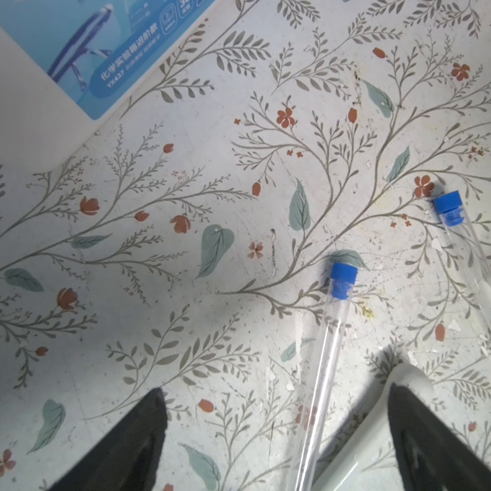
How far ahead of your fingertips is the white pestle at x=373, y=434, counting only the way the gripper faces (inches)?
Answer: 1.4
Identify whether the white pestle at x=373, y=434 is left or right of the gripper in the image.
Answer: right
